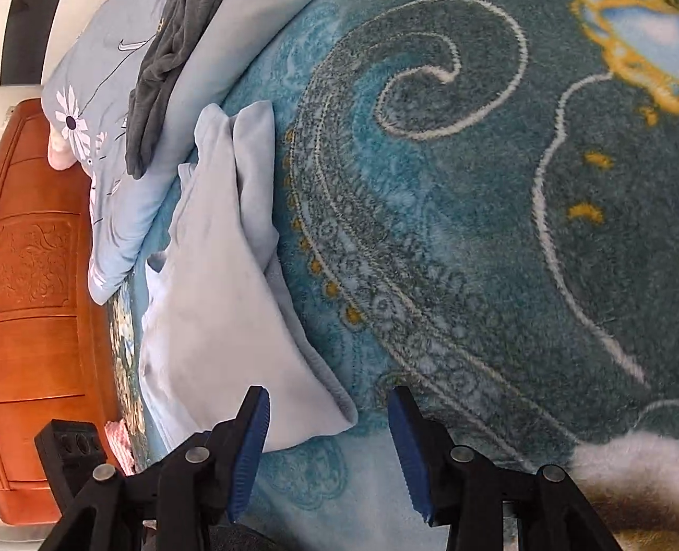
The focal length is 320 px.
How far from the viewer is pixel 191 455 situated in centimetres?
6.9

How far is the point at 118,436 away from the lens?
69.2cm

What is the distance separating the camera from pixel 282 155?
18.1 cm

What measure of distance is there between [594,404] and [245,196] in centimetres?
18.9

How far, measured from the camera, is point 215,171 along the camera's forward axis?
198mm

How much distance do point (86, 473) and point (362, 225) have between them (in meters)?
0.297

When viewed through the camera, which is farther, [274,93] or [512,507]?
[274,93]

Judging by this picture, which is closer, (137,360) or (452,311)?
(452,311)

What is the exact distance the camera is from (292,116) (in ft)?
0.579

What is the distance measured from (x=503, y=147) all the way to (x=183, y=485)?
13.6 centimetres

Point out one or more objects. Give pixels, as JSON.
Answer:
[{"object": "wooden headboard", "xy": [36, 288]}]

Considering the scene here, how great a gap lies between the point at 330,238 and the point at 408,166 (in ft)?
0.167

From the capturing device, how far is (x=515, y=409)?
0.281 ft

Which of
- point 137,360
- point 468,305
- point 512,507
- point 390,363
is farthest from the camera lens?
point 137,360

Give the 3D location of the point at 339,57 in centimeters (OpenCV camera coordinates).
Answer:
(0.1, -12.1, 14.8)

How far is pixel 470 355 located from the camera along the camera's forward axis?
10.0cm

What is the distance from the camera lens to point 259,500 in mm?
192

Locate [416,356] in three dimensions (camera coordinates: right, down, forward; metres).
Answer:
(0.029, 0.030, 0.116)
